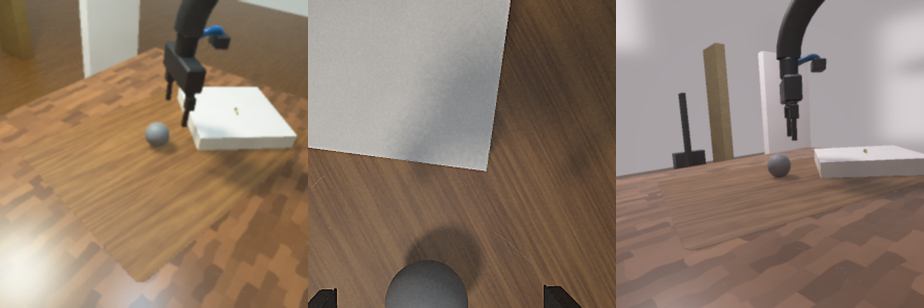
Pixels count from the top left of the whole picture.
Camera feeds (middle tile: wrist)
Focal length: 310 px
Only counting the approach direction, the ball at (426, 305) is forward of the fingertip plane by 4 cm.
